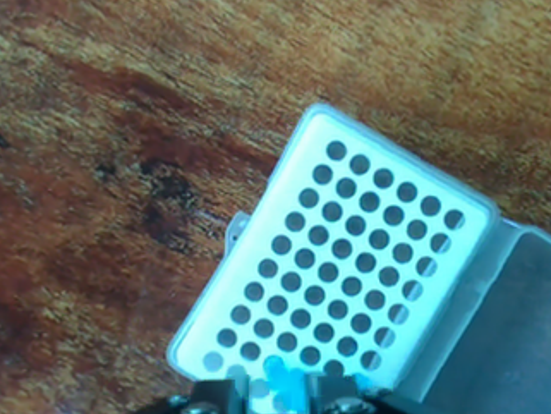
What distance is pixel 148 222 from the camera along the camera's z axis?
0.361 m

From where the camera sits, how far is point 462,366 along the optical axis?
35.4cm

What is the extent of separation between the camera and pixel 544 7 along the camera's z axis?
1.127ft

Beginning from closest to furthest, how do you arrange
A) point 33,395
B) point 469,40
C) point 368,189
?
point 368,189 → point 469,40 → point 33,395

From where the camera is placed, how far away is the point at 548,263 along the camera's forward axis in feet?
1.110

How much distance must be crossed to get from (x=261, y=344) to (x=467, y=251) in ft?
0.286

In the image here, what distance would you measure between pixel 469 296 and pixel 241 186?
114mm

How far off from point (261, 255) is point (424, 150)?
0.099 metres

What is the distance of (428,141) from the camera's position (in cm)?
35.1

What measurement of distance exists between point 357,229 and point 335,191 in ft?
0.057

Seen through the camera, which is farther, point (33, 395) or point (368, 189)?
point (33, 395)

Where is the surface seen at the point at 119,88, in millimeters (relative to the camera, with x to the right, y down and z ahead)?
(-72, -55, 356)

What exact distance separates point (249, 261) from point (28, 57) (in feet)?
0.483

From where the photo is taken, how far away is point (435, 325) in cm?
30.4

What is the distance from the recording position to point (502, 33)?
0.346 m

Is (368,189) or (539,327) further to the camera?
(539,327)

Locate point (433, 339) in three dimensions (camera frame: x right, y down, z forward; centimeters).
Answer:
(6.3, 5.2, 30.9)

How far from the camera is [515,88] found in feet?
1.140

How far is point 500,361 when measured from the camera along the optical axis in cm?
35.3

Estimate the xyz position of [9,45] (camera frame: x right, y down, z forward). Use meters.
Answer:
(-0.122, -0.074, 0.356)

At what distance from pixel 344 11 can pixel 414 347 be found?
15.2 centimetres

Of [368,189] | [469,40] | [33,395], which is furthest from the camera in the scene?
[33,395]
